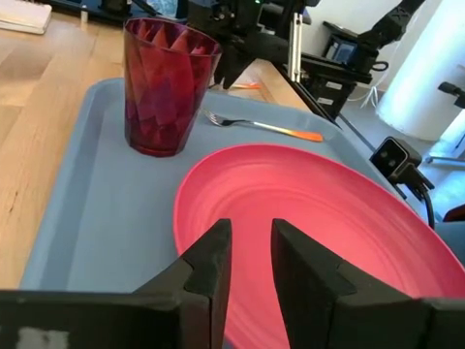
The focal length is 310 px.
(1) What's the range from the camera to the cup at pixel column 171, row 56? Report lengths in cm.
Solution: roughly 25.9cm
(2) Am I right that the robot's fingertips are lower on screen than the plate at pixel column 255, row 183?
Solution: yes
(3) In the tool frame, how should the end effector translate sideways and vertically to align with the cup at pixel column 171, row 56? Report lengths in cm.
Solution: left 5.1cm and up 6.1cm
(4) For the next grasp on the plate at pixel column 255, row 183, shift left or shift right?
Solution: right
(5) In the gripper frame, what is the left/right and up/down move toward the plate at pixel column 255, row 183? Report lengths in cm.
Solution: right 2.4cm and down 5.9cm
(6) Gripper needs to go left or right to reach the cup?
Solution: left
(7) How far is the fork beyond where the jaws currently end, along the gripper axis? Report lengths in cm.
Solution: roughly 33.5cm
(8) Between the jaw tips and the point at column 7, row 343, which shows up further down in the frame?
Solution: the point at column 7, row 343
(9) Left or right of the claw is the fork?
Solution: left
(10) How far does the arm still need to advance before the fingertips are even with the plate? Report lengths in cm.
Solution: roughly 20.1cm
